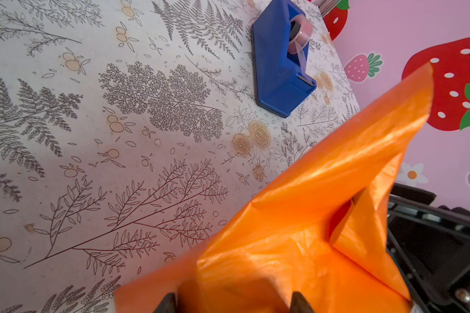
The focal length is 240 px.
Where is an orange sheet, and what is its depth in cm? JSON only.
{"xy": [273, 255], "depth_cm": 9.7}
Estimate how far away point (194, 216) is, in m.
0.228
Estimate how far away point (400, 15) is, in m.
0.554
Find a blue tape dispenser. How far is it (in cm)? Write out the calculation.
Location: (282, 28)
Opposite edges: (253, 57), (307, 53)
Size in pixels = sqrt((307 - 253)**2 + (57 - 53)**2) = 54 px
True size ~ 7.9 cm
Distance from the camera = focal length * true size / size in pixels = 240 * 7.9 / 54 = 35.1 cm
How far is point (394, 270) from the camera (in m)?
0.116
